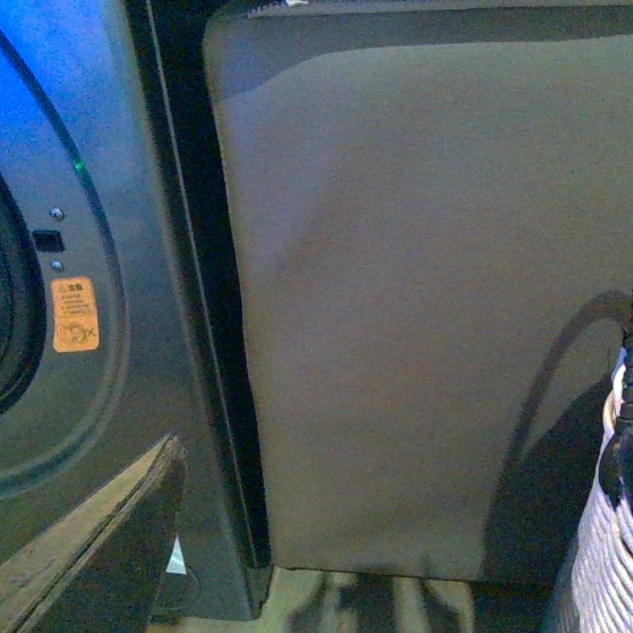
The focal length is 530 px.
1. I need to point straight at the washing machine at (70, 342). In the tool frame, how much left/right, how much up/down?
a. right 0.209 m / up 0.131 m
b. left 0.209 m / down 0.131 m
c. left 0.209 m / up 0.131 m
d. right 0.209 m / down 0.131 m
b
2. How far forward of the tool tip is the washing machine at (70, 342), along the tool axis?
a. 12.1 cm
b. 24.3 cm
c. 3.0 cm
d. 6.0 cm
b
